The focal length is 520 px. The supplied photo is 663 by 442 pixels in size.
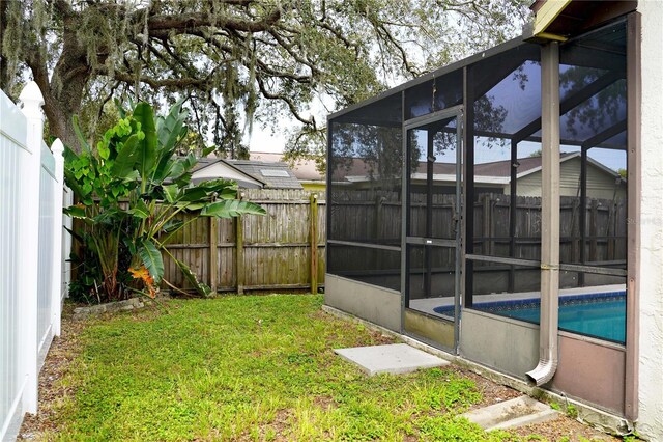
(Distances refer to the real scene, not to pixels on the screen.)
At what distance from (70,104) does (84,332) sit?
220 inches

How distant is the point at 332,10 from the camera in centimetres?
1032

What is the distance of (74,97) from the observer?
962cm

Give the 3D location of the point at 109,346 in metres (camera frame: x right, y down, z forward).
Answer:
(-2.21, 1.24, 5.13)

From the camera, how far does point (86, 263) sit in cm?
696

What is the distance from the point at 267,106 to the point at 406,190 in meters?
8.07

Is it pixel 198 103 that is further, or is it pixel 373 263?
pixel 198 103

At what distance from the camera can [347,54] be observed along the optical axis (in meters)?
10.2

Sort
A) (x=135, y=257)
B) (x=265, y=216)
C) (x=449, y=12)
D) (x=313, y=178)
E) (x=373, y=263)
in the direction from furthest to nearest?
(x=313, y=178)
(x=449, y=12)
(x=265, y=216)
(x=135, y=257)
(x=373, y=263)

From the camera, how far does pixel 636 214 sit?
3049mm

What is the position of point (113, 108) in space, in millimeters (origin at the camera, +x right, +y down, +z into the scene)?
(-5992, -3088, 14180)

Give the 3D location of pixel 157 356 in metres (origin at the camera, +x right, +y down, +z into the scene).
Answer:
(-1.59, 1.24, 4.73)

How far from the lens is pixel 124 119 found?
616cm

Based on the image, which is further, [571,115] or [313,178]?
[313,178]

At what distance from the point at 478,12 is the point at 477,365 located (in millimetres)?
8564

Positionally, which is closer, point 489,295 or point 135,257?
point 489,295

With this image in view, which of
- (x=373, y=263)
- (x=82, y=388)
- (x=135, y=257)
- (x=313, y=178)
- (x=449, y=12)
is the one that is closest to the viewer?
(x=82, y=388)

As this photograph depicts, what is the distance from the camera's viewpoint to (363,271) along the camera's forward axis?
20.5ft

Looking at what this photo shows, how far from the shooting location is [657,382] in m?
2.89

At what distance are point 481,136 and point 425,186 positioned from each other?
873 mm

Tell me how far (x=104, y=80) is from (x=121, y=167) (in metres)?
5.91

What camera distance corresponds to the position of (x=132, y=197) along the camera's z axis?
6.80 meters

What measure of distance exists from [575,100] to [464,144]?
1133mm
